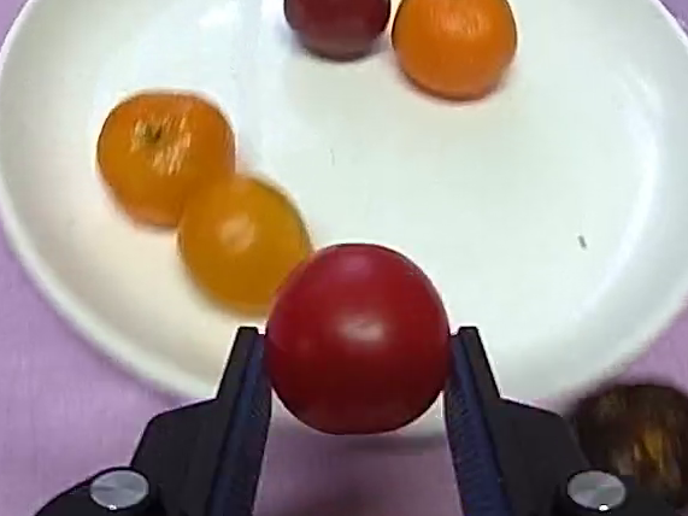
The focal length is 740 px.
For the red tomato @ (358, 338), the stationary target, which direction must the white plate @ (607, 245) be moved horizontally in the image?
Left
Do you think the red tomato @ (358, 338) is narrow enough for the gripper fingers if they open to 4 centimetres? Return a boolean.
True
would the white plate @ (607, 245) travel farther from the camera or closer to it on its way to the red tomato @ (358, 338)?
Closer
